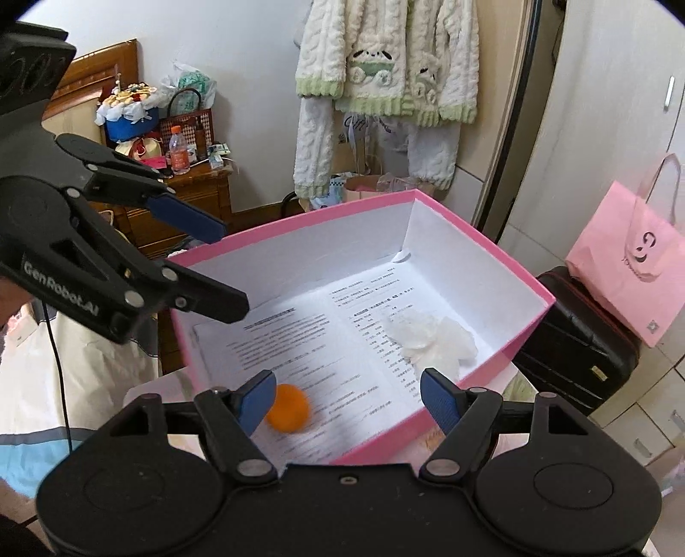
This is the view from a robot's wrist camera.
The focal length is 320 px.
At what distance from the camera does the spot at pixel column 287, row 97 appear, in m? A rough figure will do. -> Around 1.16m
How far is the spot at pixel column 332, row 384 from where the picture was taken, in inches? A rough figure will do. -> Around 11in
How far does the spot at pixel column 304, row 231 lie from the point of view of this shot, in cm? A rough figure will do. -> Around 30cm
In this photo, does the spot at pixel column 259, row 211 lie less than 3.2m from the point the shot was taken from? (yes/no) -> Yes
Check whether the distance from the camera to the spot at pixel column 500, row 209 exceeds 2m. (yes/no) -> No
